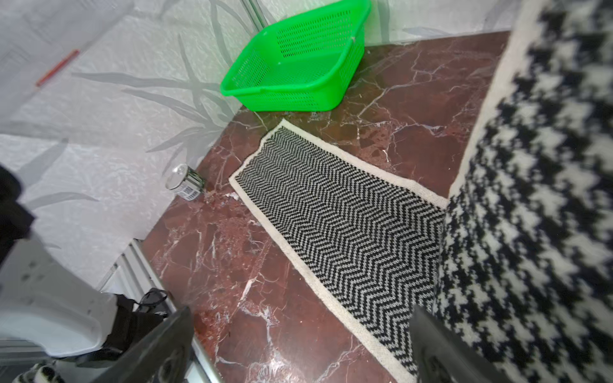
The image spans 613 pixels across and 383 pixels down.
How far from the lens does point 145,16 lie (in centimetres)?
50.9

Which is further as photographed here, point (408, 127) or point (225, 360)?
point (408, 127)

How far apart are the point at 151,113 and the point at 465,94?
0.703 metres

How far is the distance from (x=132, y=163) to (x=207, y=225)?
277 mm

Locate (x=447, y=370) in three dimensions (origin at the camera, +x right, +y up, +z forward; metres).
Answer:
(0.050, -0.055, 0.072)

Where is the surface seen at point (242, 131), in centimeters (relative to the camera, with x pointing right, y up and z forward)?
(-16.4, 16.7, 62.4)

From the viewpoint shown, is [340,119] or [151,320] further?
[340,119]

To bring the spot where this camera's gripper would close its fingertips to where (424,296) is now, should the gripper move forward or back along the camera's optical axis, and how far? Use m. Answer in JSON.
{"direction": "forward", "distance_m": 0.166}

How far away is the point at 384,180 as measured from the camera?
35.4 cm

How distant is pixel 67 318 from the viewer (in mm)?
234

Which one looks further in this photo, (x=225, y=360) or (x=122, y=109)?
(x=122, y=109)

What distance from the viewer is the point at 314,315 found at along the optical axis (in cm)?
30.8

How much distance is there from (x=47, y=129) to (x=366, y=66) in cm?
70.4

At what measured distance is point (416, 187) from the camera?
12.66 inches

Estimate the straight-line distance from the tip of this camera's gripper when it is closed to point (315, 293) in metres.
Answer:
0.244

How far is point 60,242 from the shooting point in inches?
20.07

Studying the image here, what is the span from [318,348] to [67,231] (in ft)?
2.069

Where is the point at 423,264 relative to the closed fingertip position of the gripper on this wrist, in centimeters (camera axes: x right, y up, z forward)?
(15.9, -3.5, 18.2)

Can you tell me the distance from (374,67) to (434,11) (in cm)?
14.5

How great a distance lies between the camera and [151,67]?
0.543 m

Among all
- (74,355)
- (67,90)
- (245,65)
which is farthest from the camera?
(245,65)

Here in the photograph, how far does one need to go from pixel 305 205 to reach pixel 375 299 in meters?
0.184

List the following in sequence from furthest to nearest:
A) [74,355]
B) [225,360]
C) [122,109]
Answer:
[122,109], [225,360], [74,355]

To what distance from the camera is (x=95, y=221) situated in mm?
546

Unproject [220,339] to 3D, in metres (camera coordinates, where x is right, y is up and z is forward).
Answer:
(-0.131, -0.225, 0.356)

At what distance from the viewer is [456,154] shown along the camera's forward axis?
32.3cm

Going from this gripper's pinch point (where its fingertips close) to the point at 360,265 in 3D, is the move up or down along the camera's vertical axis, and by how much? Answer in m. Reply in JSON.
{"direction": "down", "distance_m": 0.047}
